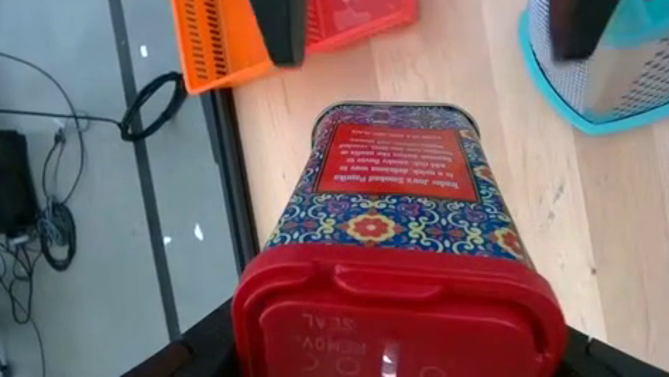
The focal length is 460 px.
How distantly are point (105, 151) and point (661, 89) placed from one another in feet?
6.40

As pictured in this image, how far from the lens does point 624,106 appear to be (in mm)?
277

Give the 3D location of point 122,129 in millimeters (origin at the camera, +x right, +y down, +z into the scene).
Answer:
(-661, -183, 1419)

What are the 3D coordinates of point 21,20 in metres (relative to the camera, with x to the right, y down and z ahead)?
(-1.423, -0.762, 2.085)

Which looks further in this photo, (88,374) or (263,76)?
(88,374)

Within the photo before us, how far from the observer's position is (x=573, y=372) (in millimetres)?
65

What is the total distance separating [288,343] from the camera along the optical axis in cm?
6.3

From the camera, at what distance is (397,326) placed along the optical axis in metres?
0.06

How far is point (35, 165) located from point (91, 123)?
464 millimetres

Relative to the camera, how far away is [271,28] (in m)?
0.08

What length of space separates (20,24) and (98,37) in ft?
1.87

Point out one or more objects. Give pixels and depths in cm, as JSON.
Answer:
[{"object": "red lid", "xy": [401, 340], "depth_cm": 6.0}]

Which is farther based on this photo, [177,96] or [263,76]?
[177,96]

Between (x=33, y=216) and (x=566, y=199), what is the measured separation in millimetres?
2382

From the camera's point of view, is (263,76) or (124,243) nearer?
(263,76)

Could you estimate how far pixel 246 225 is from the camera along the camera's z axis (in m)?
0.46

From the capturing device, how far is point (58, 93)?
1985 millimetres

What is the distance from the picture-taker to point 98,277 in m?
1.93
